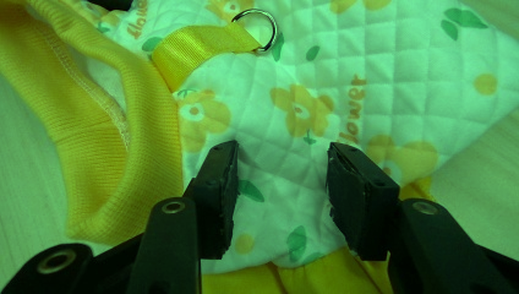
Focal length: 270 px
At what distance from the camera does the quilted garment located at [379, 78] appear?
9 cm
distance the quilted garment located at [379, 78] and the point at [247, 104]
5 cm
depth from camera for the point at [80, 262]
5 cm
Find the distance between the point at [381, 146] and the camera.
10 cm
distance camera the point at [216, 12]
13 cm
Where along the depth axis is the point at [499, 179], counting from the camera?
11 cm
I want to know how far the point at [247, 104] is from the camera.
9 cm
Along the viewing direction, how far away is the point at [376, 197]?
7 cm
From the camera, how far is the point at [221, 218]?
7 cm
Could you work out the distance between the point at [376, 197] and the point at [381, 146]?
3 cm
